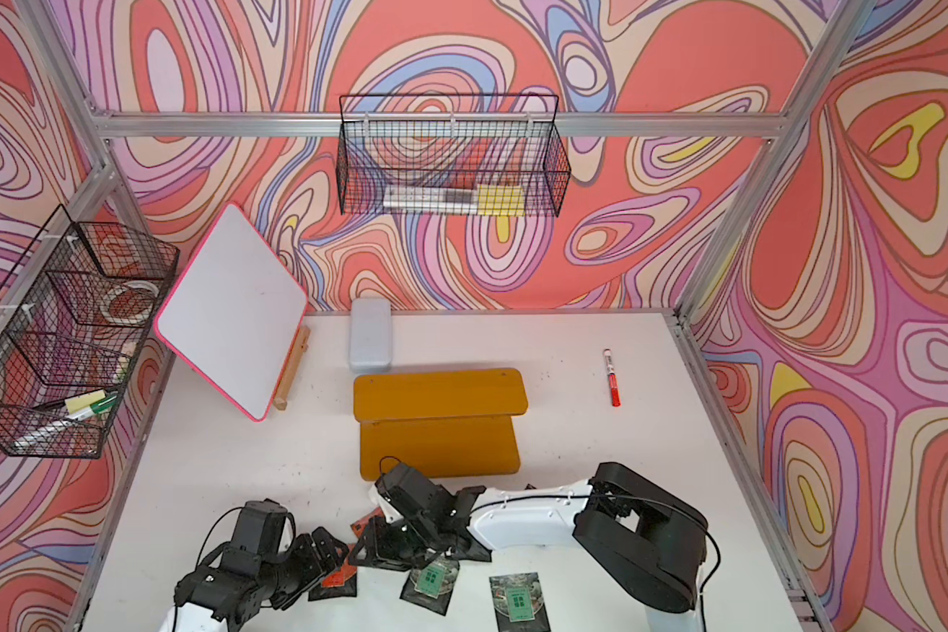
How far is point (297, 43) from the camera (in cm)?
83.6
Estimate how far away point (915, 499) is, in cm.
69.8
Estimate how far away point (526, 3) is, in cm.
80.2
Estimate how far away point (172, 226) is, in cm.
107.4
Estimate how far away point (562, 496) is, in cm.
56.4
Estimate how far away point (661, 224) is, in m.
1.088
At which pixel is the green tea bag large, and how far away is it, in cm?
(519, 606), 82.1 cm
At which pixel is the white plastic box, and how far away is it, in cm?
(370, 317), 119.5 cm
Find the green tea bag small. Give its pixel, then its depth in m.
(431, 587), 0.836 m
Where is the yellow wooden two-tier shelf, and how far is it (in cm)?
(446, 423), 102.7 cm
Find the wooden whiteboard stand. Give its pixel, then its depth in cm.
(301, 346), 109.0 cm
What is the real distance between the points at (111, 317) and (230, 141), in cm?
37.8
